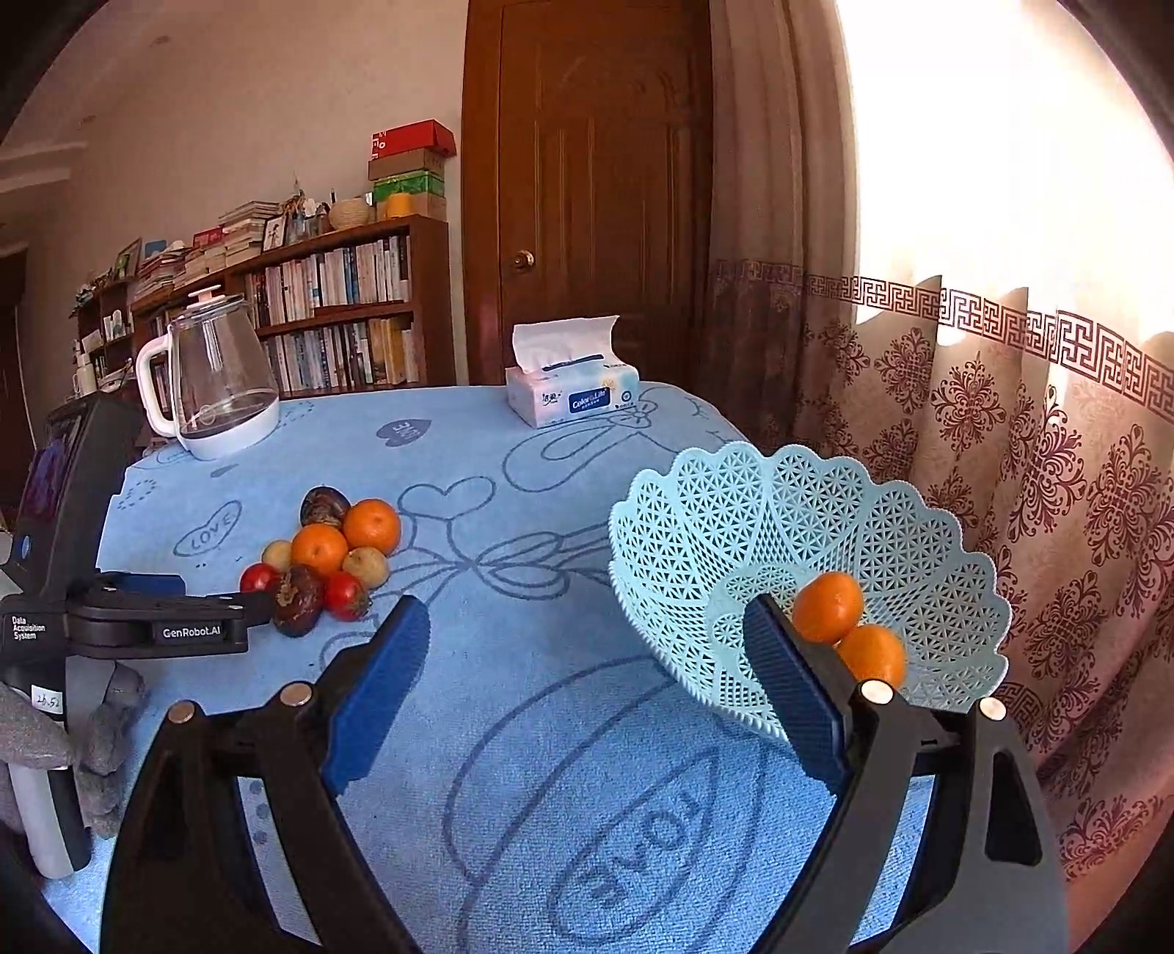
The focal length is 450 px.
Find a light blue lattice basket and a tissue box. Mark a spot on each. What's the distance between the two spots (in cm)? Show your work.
Light blue lattice basket: pixel (735, 525), depth ≈ 27.2 cm
Tissue box: pixel (596, 385), depth ≈ 47.0 cm
Difference in the image plane ≈ 15.2 cm
Depth difference = 47.0 − 27.2 = 19.8 cm
Distance = √(difference in the image plane² + depth difference²) = √(15.2² + 19.8²) = 25.0 cm
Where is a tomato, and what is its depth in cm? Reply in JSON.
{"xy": [348, 601], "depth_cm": 21.4}
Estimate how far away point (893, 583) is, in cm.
22.3
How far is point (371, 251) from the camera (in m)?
1.16
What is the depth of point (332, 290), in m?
1.22
